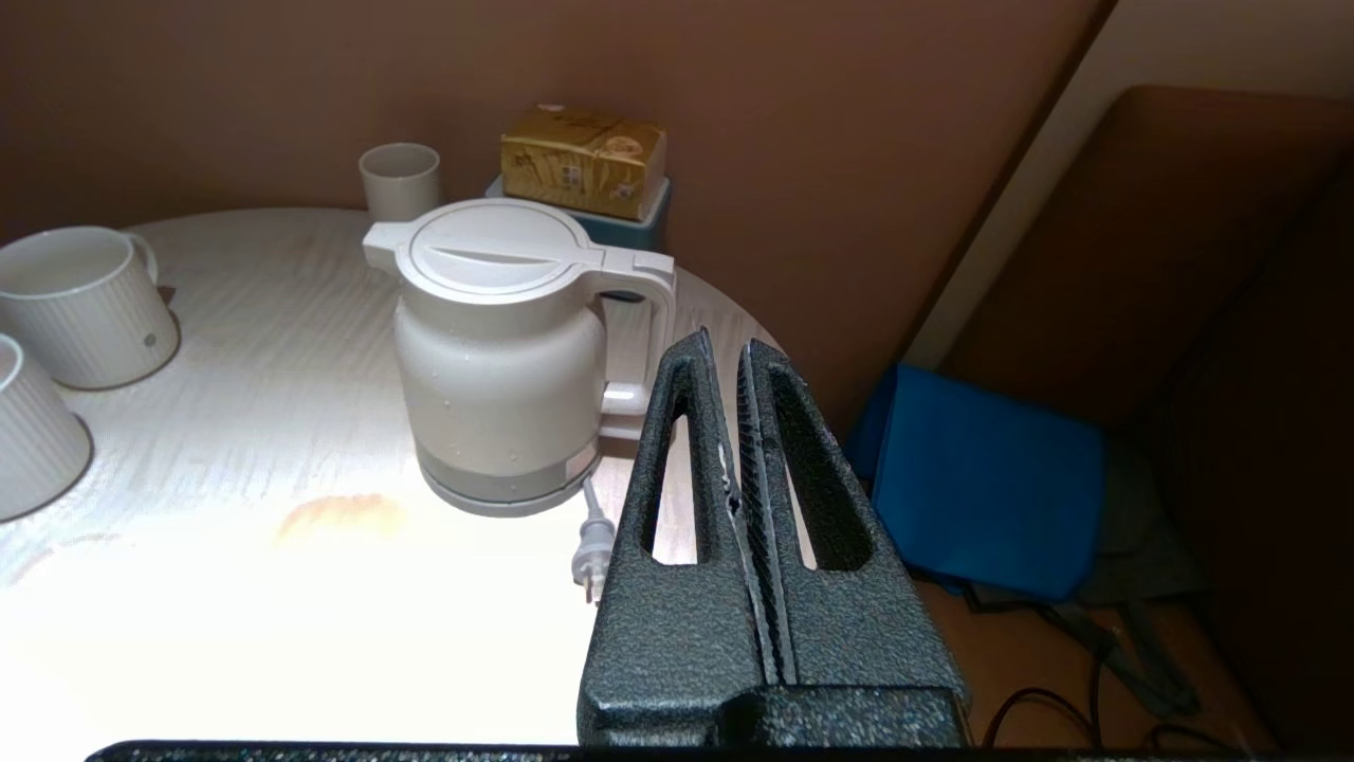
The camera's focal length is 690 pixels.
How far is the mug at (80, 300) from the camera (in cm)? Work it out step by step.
Physical size ≈ 12.7 cm
Opposite edges: (58, 229), (108, 386)
Size in pixels = √((108 − 58)² + (386 − 229)²) = 165 px
Depth = focal length × physical size / size in pixels = 690 × 12.7 / 165 = 53.1 cm
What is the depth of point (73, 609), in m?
0.417
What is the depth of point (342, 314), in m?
0.634
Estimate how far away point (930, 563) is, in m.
0.803
